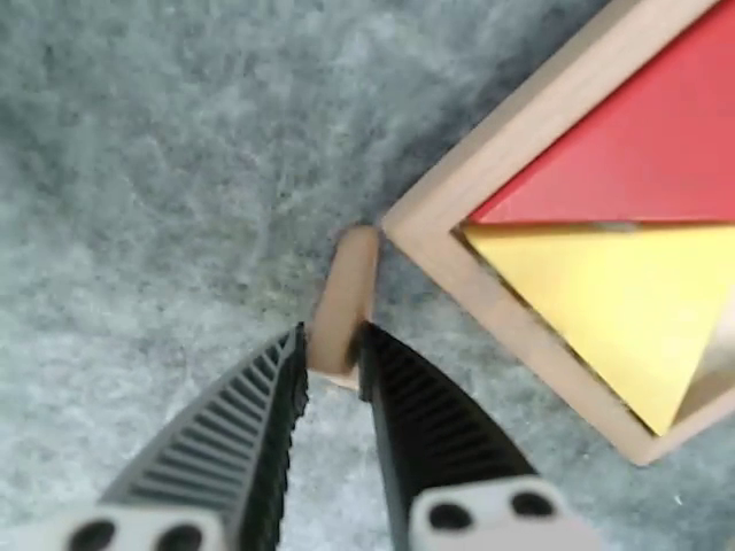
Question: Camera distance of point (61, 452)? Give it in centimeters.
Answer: 12.2 centimeters

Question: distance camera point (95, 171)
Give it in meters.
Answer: 0.087 meters

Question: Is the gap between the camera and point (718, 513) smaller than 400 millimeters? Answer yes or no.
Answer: yes

